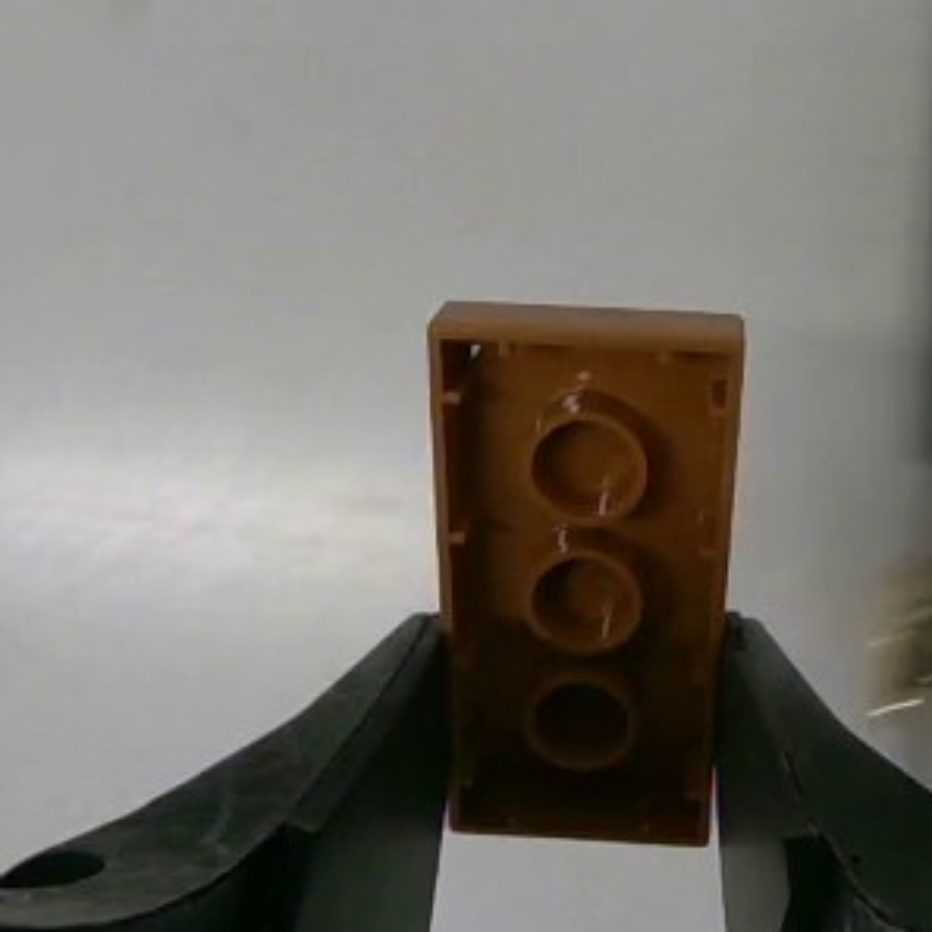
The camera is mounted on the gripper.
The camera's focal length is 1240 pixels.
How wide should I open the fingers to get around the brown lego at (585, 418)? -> about 0.03 m
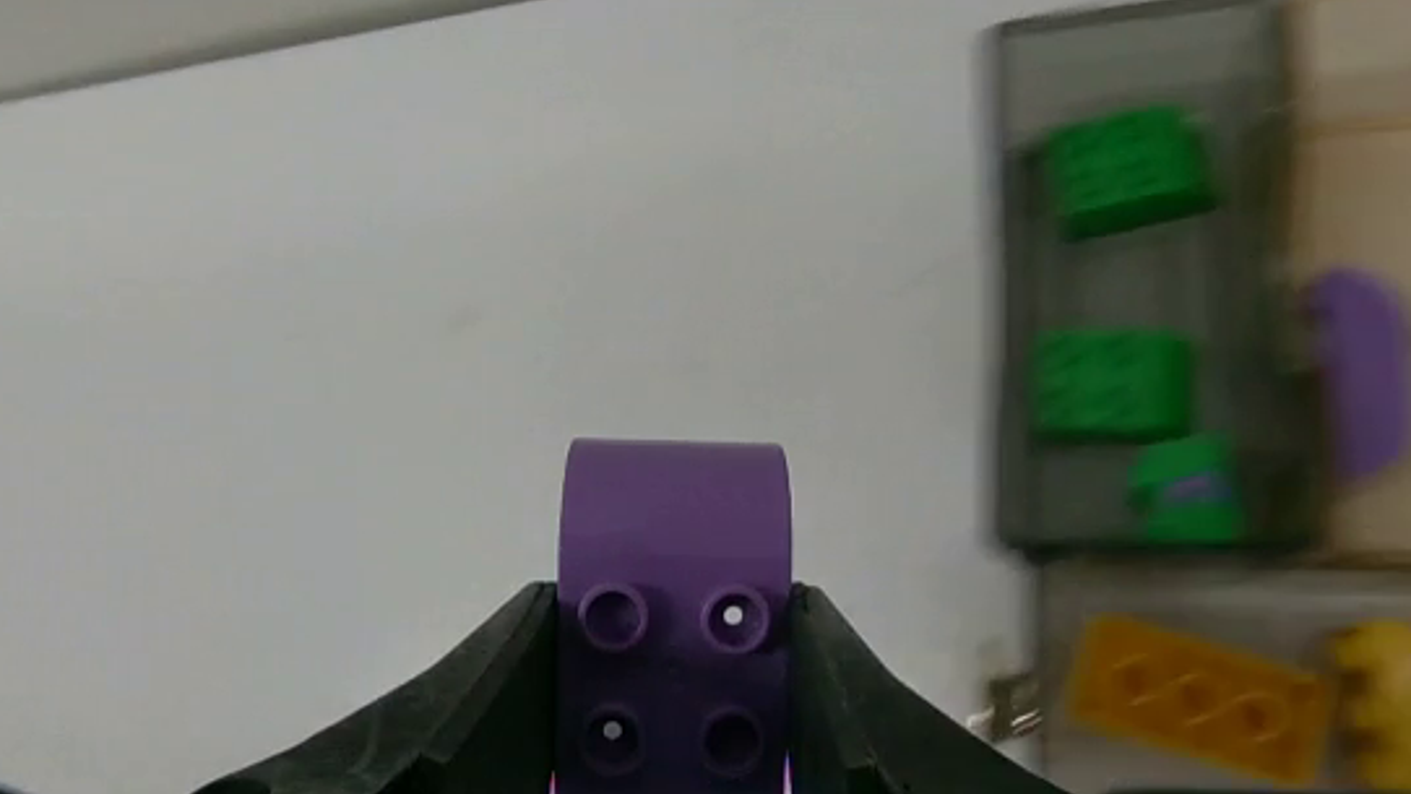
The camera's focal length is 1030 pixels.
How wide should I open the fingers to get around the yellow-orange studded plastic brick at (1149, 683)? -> about 0.03 m
